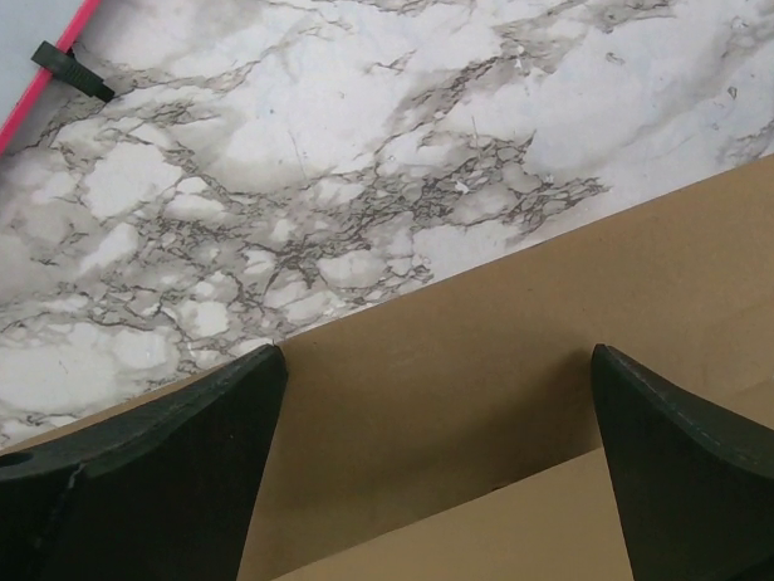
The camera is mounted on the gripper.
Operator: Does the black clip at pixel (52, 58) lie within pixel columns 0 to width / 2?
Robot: yes
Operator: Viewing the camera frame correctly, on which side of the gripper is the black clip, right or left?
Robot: left
